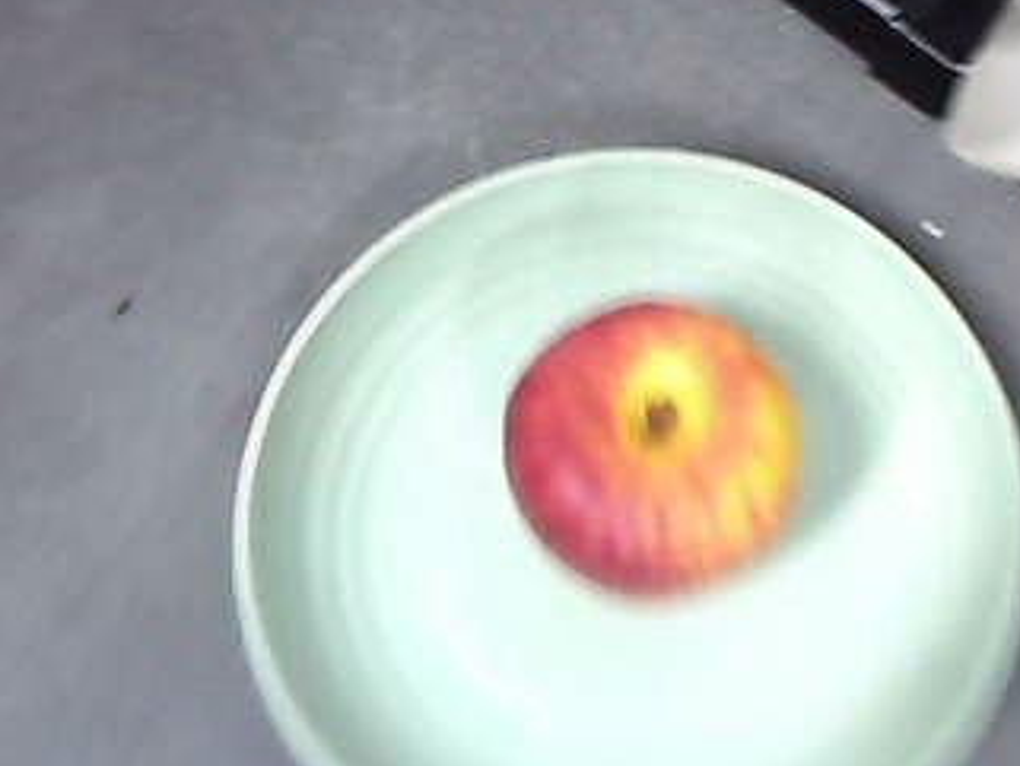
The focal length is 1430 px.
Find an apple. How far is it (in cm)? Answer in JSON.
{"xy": [649, 424], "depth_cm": 31.6}
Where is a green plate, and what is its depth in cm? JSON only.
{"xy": [586, 758], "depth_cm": 37.4}
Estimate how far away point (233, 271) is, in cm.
39.3
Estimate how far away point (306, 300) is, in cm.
39.3
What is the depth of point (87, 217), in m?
0.39
